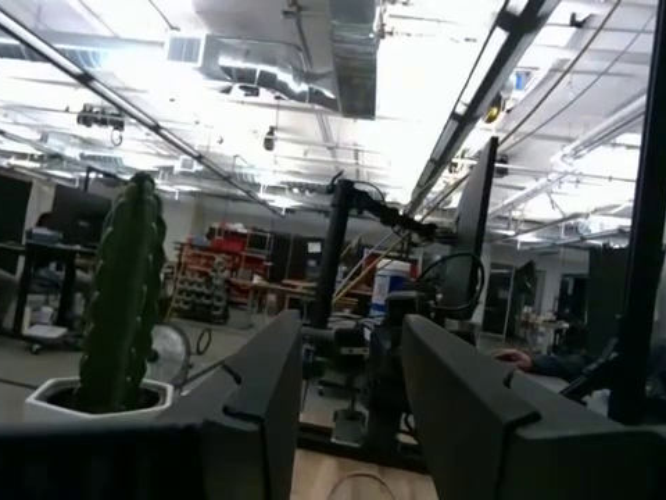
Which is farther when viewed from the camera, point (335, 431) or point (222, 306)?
point (222, 306)

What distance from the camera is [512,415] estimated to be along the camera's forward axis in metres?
0.06

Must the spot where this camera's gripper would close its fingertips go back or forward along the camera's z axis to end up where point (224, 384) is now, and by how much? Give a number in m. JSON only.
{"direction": "back", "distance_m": 0.041}

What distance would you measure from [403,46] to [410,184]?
1909 mm

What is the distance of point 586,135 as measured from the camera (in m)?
3.49

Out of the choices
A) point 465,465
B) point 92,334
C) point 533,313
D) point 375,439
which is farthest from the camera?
point 533,313

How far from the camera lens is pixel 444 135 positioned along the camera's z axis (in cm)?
366.6

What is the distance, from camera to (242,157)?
4.57 metres

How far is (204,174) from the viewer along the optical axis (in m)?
4.57

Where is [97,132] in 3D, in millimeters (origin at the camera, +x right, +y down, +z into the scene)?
(-2245, -1118, 4198)

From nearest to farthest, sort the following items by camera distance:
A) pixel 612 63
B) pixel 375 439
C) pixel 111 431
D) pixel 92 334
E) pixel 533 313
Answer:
pixel 111 431 → pixel 92 334 → pixel 375 439 → pixel 612 63 → pixel 533 313

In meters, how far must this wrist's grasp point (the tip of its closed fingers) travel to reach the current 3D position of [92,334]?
0.37

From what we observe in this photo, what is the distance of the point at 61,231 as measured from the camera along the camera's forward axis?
317.5cm

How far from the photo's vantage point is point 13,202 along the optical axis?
148.82 inches

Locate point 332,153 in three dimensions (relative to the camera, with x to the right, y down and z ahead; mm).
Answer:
(-10, -971, 4551)

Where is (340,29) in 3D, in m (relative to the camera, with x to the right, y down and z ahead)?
(0.042, -1.260, 2.581)

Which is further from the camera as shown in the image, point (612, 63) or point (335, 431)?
point (612, 63)

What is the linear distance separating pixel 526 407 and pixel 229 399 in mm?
43

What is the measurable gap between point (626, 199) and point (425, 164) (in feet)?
5.89

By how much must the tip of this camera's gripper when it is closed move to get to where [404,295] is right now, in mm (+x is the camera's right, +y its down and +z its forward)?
(85, 38, 470)

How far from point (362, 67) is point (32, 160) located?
3.48m

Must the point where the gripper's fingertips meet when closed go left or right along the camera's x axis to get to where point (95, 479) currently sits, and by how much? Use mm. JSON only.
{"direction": "left", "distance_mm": 26}

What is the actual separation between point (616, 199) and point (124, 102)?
4400 millimetres

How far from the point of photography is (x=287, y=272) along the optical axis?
14.202 feet

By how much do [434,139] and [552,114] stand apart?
1014mm

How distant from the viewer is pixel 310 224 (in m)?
4.67

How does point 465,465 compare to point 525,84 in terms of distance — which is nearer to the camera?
point 465,465
